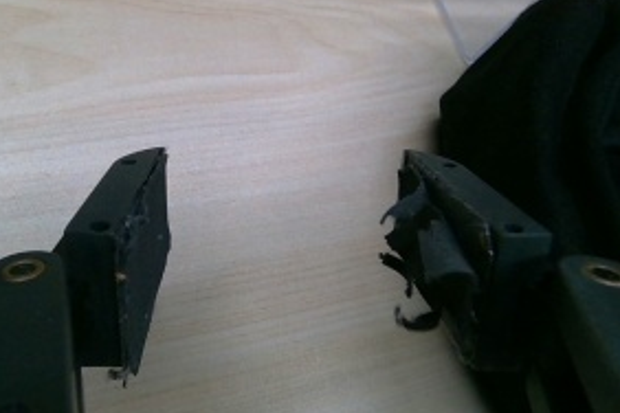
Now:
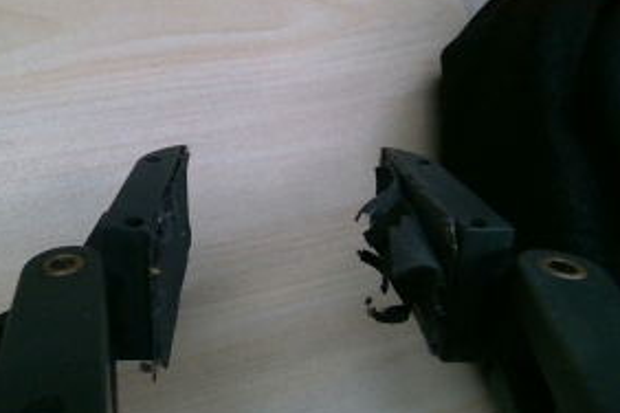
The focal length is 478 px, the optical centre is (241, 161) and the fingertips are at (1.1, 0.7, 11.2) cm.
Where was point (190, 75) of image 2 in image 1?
[211, 114]
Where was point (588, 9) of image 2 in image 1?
[572, 68]
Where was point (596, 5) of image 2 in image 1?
[579, 64]
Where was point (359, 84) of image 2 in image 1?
[365, 125]
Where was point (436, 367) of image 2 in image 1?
[441, 390]
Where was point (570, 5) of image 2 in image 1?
[557, 64]
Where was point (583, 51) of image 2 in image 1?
[569, 105]
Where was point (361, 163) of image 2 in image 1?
[368, 199]
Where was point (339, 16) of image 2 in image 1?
[346, 61]
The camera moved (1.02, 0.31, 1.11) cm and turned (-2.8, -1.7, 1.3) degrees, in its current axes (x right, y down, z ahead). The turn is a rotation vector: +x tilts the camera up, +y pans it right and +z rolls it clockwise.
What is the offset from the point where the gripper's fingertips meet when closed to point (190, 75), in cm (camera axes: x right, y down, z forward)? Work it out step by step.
Match in image 1: (211, 114)
Lens distortion: small
Without the rotation = (211, 114) rotated by (2.8, 1.7, -1.3) degrees = (224, 91)
Shift in x = 224 − 190 = 34 px
Pixels from centre = 224 − 241 = -17 px
Depth = (focal length × move right − pixels from centre × move ahead) ÷ shift = (478 × 1.02 − (-17) × 1.11) ÷ 34 = (487.56 − (-18.87)) ÷ 34 = 506.43 ÷ 34 = 14.9 cm
Right of the camera = (x − centre x) × depth ÷ focal length = (190 − 241) × 14.9 ÷ 478 = -1.6 cm
Down from the camera = (y − centre y) × depth ÷ focal length = (75 − 161) × 14.9 ÷ 478 = -2.7 cm
From the fingertips = (right, down, depth) − fingertips = (-1.6, -2.7, 14.9) − (1.1, 0.7, 11.2) = (-2.7, -3.4, 3.7) cm
Would closing now pinch that exact spot? no
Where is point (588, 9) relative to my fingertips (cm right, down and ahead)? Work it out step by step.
Match in image 1: (572, 68)
Lens distortion: small
Without the rotation = (572, 68) rotated by (2.8, 1.7, -1.3) degrees = (595, 33)
Shift in y = 33 − 9 = 24 px
Pixels from centre = 33 − 161 = -128 px
Depth = (focal length × move down − pixels from centre × move ahead) ÷ shift = (478 × 0.31 − (-128) × 1.11) ÷ 24 = (148.18 − (-142.08)) ÷ 24 = 290.26 ÷ 24 = 12.1 cm
Right of the camera = (x − centre x) × depth ÷ focal length = (588 − 241) × 12.1 ÷ 478 = 8.8 cm
Down from the camera = (y − centre y) × depth ÷ focal length = (9 − 161) × 12.1 ÷ 478 = -3.8 cm
From the fingertips = (right, down, depth) − fingertips = (8.8, -3.8, 12.1) − (1.1, 0.7, 11.2) = (7.7, -4.5, 0.9) cm
Would closing now pinch that exact spot? no
